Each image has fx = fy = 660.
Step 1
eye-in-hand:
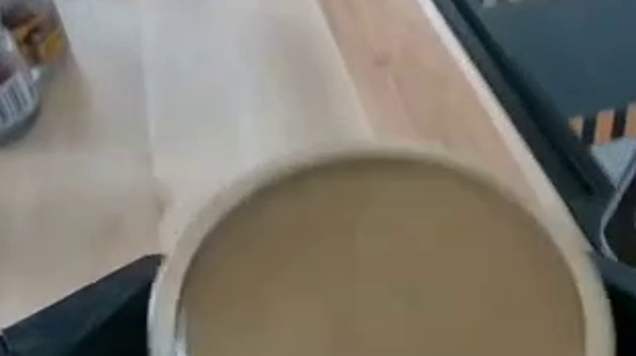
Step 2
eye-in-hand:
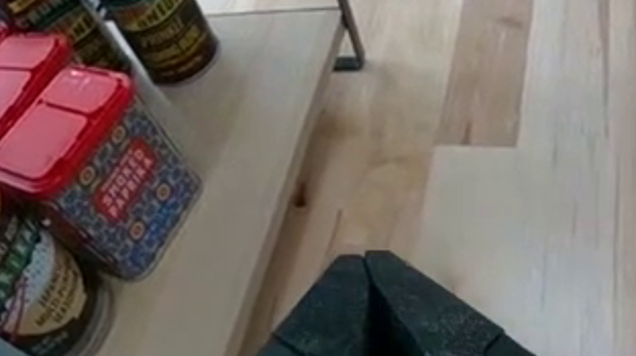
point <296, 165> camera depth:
34.1 centimeters
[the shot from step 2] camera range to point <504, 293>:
31.0 centimeters
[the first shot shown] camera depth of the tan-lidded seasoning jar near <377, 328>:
8.9 centimeters
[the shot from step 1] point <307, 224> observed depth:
9.4 centimeters
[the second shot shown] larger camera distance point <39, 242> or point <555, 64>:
Point <555, 64>
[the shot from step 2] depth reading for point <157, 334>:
29.7 centimeters
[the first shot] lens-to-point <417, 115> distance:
26.9 centimeters
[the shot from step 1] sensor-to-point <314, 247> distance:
9.3 centimeters
